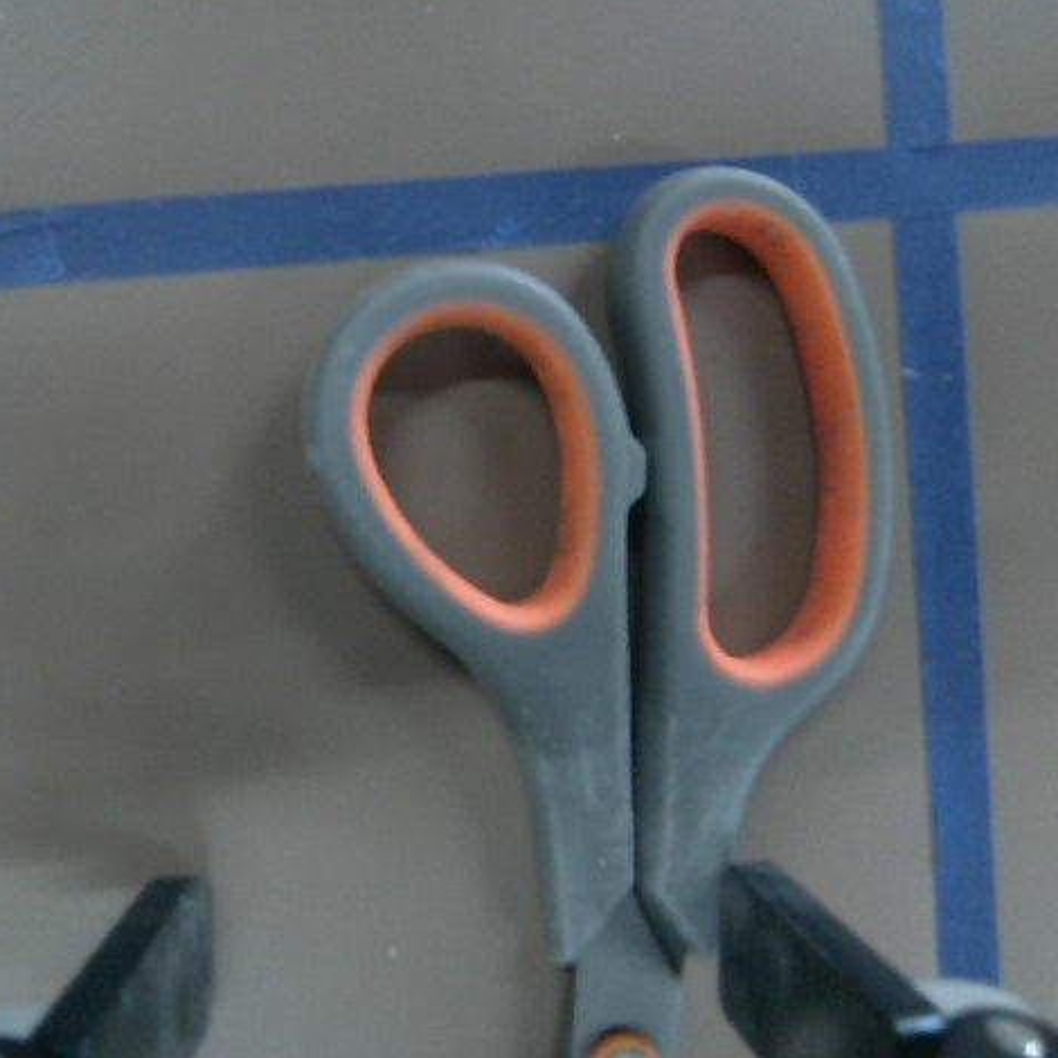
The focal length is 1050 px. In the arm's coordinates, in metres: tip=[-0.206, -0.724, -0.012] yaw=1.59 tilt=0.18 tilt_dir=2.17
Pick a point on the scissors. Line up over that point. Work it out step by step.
Scissors: pixel (647, 728)
Going straight down, the gripper lands at: (456, 899)
Error right in the picture ≈ 0.022 m
Error up in the picture ≈ 0.030 m
Picture right, in the arm's axes = (cos(yaw), sin(yaw)) = (cos(1.59), sin(1.59)) = (-0.019, 1.000)
Picture up, in the arm's axes = (-sin(yaw), cos(yaw)) = (-1.000, -0.019)
Move = error right × picture right + error up × picture up = 0.022 × (-0.019, 1.000) + 0.030 × (-1.000, -0.019) = (-0.030, 0.021) m
New position = tip + move = (-0.206, -0.724) + (-0.030, 0.021) = (-0.236, -0.703) m
Length of the move = √((-0.030)² + 0.021²) = 0.037 m
Lined up already (within 0.02 m)? 0.037 ≥ 0.02, so no
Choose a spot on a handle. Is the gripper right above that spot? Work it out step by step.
Handle: pixel (716, 710)
Going straight down, the gripper lands at: (456, 899)
Error right in the picture ≈ 0.031 m
Error up in the picture ≈ 0.032 m
Picture right, in the arm's axes = (cos(yaw), sin(yaw)) = (cos(1.59), sin(1.59)) = (-0.019, 1.000)
Picture up, in the arm's axes = (-sin(yaw), cos(yaw)) = (-1.000, -0.019)
Move = error right × picture right + error up × picture up = 0.031 × (-0.019, 1.000) + 0.032 × (-1.000, -0.019) = (-0.033, 0.030) m
New position = tip + move = (-0.206, -0.724) + (-0.033, 0.030) = (-0.239, -0.694) m
Length of the move = √((-0.033)² + 0.030²) = 0.045 m
Lined up (within 0.02 m)? 0.045 ≥ 0.02, so no
